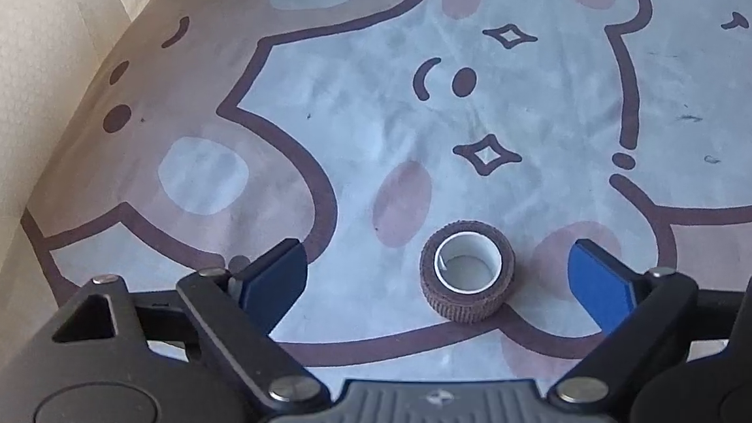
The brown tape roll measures 4.0 centimeters across.
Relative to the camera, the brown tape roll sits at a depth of 20.7 centimeters.
